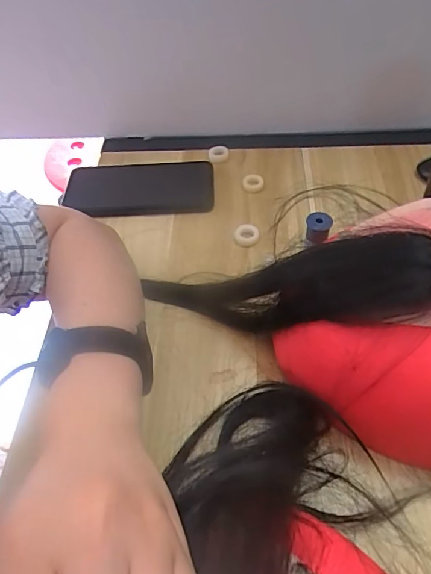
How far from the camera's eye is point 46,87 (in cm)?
46.4

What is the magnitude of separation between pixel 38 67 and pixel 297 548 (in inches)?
18.39

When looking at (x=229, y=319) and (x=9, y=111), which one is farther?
(x=9, y=111)

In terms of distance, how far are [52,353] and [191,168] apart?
1.028 feet

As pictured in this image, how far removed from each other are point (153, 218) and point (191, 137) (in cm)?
14.5

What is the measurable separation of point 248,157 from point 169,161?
0.307 ft

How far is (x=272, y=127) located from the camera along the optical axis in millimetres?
511

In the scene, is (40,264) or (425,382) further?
(40,264)

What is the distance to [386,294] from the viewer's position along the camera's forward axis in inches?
9.73

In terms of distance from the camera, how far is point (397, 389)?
24.9 cm

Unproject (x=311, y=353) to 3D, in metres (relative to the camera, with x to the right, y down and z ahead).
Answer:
(0.061, 0.043, 0.277)

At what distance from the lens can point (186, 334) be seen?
371 mm

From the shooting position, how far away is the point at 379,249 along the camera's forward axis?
253mm

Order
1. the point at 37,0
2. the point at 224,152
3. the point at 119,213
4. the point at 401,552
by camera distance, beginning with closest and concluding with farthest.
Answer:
1. the point at 401,552
2. the point at 37,0
3. the point at 119,213
4. the point at 224,152

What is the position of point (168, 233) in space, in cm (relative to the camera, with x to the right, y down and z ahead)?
(-4.8, -5.5, 44.6)

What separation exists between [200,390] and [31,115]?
0.399 m

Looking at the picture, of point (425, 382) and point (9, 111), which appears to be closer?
point (425, 382)

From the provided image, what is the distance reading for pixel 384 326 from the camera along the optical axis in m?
0.244

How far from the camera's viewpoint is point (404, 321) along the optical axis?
0.788ft

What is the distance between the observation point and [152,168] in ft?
1.643

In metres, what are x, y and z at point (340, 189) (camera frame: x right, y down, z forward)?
(0.132, -0.103, 0.461)

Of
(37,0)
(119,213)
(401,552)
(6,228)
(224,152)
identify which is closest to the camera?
(401,552)

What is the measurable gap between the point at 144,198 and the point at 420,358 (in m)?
0.337
